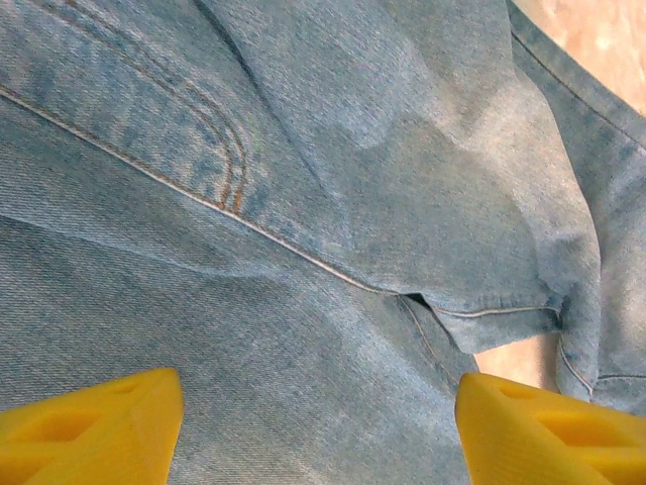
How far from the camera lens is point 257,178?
7.30 inches

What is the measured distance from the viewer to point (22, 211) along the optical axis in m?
0.144

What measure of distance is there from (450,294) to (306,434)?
0.120 meters

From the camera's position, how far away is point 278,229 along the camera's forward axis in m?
0.192

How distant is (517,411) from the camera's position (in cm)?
7.1

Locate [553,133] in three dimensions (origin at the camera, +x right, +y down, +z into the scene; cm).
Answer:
(16.0, -7.5, 26.5)

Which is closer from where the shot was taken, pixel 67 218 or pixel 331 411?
pixel 67 218

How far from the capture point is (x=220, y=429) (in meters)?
0.194

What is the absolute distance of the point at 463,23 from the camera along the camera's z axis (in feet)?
0.727

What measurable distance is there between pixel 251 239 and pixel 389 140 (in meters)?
0.097

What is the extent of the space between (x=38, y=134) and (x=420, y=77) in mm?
181

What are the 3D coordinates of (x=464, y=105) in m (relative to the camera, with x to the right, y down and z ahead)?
(0.090, -0.085, 0.238)

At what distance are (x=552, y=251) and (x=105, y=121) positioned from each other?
0.301 metres

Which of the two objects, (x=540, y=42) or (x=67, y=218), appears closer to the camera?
(x=67, y=218)

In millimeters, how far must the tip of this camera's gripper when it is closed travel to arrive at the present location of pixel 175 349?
108

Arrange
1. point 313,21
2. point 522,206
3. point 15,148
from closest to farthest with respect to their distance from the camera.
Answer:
point 15,148
point 313,21
point 522,206

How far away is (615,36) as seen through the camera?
35.3 centimetres

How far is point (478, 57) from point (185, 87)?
169 millimetres

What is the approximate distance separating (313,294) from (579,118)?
10.92 inches

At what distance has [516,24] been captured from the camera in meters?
0.284

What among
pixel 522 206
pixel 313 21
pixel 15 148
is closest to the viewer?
pixel 15 148

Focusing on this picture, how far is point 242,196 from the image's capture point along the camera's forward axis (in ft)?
0.598

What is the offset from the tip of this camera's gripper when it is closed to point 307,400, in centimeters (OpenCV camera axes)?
(-0.6, 5.0, 12.3)

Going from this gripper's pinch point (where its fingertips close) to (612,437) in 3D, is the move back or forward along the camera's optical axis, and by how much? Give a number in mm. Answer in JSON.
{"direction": "back", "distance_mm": 29}

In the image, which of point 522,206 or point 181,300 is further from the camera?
point 522,206

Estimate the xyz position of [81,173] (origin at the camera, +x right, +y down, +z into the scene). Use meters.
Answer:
(-0.091, -0.028, 0.152)

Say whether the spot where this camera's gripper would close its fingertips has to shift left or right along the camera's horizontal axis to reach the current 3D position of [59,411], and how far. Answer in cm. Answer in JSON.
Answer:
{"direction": "left", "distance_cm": 4.7}
